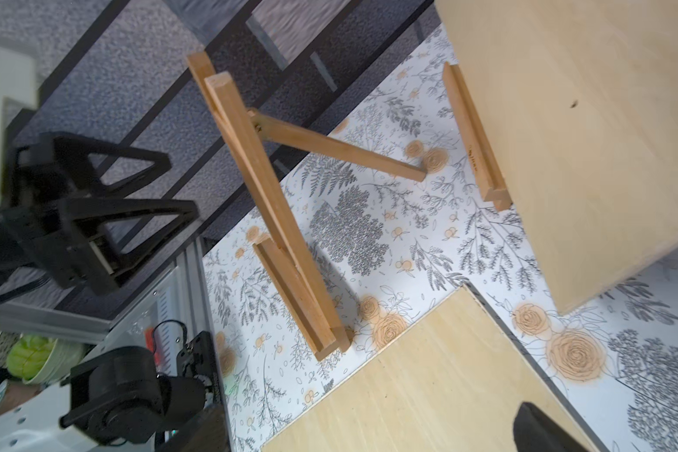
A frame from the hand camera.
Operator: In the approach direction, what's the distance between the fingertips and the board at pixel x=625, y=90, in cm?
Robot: 10.6 centimetres
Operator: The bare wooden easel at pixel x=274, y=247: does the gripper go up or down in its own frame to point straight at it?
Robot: down
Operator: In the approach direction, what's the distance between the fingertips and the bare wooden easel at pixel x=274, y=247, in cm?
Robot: 30.2 centimetres
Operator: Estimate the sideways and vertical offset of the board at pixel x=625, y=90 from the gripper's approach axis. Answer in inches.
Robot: right by 5.1 inches, up by 3.6 inches
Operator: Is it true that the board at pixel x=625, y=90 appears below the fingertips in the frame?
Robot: no
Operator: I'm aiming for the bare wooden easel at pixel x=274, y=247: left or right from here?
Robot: left
